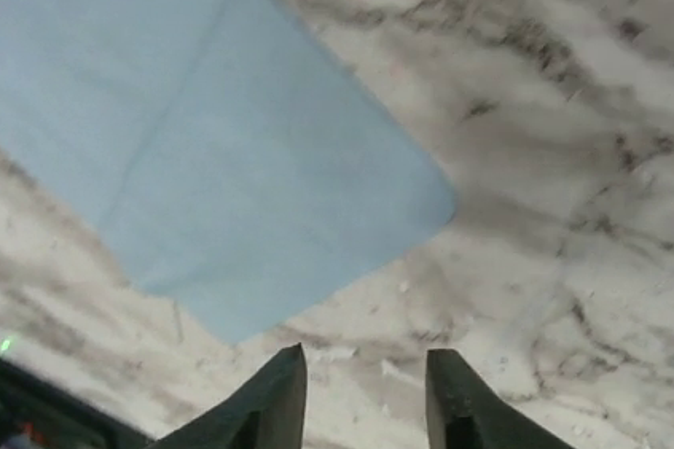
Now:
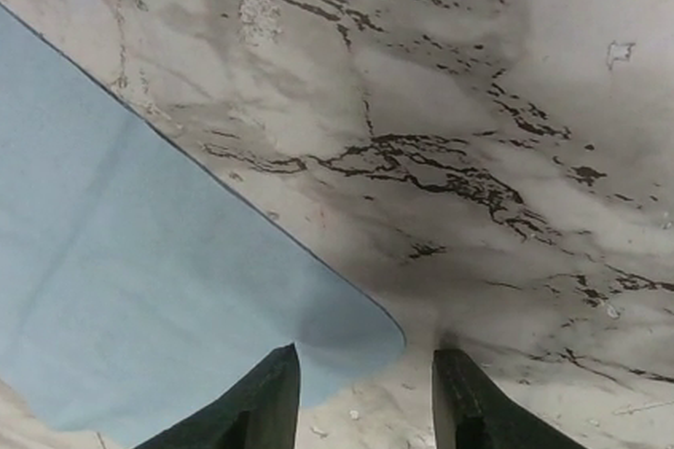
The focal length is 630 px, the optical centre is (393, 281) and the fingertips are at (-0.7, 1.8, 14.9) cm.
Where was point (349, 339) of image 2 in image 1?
[406, 203]
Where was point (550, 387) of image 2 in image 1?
[585, 262]
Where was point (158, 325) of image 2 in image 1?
[240, 184]
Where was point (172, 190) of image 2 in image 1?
[267, 44]
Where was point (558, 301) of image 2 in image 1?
[597, 165]
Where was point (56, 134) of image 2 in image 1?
out of view
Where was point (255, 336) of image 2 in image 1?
[322, 196]
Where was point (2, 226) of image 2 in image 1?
[120, 78]
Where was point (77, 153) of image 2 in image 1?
[191, 6]
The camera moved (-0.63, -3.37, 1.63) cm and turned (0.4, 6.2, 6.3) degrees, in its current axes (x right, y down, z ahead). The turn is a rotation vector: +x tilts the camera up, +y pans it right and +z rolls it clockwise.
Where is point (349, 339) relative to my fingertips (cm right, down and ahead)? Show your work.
In image 1: (406, 203)
Lens distortion: small
Corrected for the turn = (406, 203) rotated by (-0.4, -6.2, -6.3) degrees = (329, 210)
Disparity in y = 210 − 339 = -129 px
Pixels from centre = 210 − 281 = -71 px
Depth = (focal length × move down − pixels from centre × move ahead) ÷ disparity = (630 × (-3.37) − (-71) × 1.63) ÷ (-129) = (-2123.1 − (-115.73)) ÷ (-129) = -2007.37 ÷ (-129) = 15.6 cm
Right of the camera = (x − centre x) × depth ÷ focal length = (349 − 393) × 15.6 ÷ 630 = -1.1 cm
Down from the camera = (y − centre y) × depth ÷ focal length = (339 − 281) × 15.6 ÷ 630 = 1.4 cm
From the fingertips = (right, down, depth) − fingertips = (-1.1, 1.4, 15.6) − (-0.7, 1.8, 14.9) = (-0.4, -0.4, 0.7) cm
If I closed now, would that point be between the fingertips? maybe
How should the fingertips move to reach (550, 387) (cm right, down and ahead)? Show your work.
In image 1: (585, 262)
Lens distortion: small
Corrected for the turn = (585, 262) rotated by (-0.4, -6.2, -6.3) degrees = (510, 250)
Disparity in y = 250 − 387 = -137 px
Pixels from centre = 250 − 281 = -31 px
Depth = (focal length × move down − pixels from centre × move ahead) ÷ disparity = (630 × (-3.37) − (-31) × 1.63) ÷ (-137) = (-2123.1 − (-50.53)) ÷ (-137) = -2072.57 ÷ (-137) = 15.1 cm
Right of the camera = (x − centre x) × depth ÷ focal length = (550 − 393) × 15.1 ÷ 630 = 3.8 cm
Down from the camera = (y − centre y) × depth ÷ focal length = (387 − 281) × 15.1 ÷ 630 = 2.5 cm
From the fingertips = (right, down, depth) − fingertips = (3.8, 2.5, 15.1) − (-0.7, 1.8, 14.9) = (4.5, 0.7, 0.2) cm
If I closed now, would that point be between the fingertips? maybe
